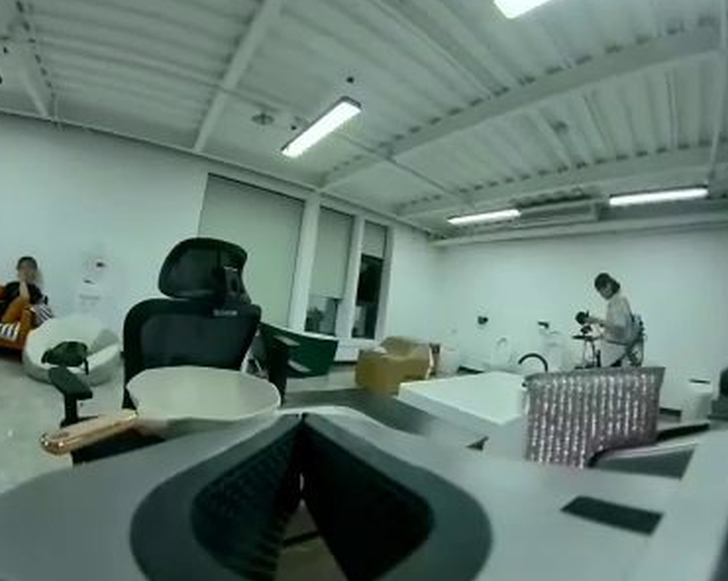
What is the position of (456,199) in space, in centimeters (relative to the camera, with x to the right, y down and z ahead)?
(147.9, -140.6, 455.1)

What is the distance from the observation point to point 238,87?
2182mm

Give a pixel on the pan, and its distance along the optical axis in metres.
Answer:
(201,393), 0.615 metres

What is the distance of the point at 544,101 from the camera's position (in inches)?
77.70

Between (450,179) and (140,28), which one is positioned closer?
(140,28)

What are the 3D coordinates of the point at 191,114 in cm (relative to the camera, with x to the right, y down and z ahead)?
(-182.8, -195.4, 255.2)

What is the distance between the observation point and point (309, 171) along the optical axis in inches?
163.11

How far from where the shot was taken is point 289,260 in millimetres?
4397

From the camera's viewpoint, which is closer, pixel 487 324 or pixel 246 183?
pixel 246 183

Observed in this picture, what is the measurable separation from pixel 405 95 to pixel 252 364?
11.417 ft

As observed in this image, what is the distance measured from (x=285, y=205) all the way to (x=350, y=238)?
133.4cm

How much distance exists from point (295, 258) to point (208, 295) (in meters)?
3.801

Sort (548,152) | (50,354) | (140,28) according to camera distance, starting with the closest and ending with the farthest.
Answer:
(140,28) < (50,354) < (548,152)

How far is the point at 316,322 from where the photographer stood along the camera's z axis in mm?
4859

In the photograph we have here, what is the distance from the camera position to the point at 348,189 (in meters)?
4.640

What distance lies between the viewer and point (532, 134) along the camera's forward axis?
275.4 cm

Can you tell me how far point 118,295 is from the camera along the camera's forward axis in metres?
2.644

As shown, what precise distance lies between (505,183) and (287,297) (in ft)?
11.841
